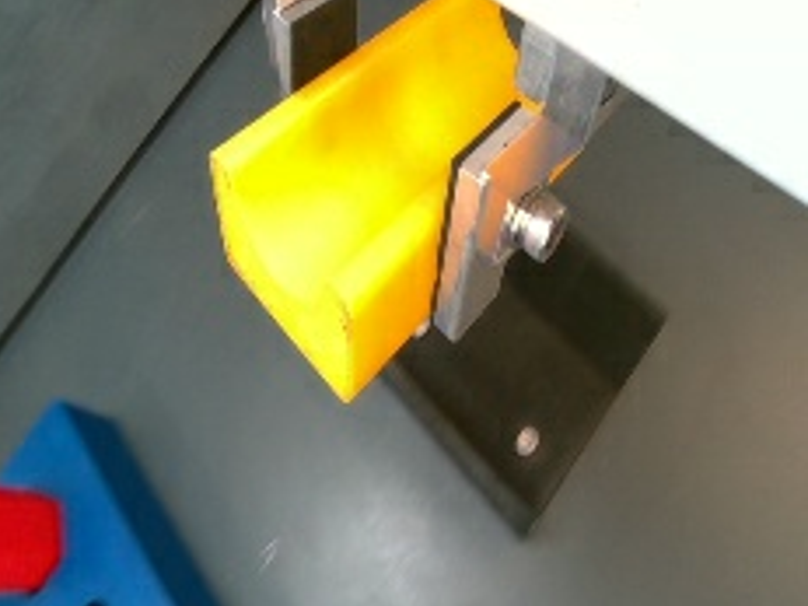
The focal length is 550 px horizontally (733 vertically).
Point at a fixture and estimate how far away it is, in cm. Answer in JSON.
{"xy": [543, 408], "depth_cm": 29.0}
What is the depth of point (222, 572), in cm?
32.4
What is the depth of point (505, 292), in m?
0.31
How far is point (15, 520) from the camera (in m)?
0.27
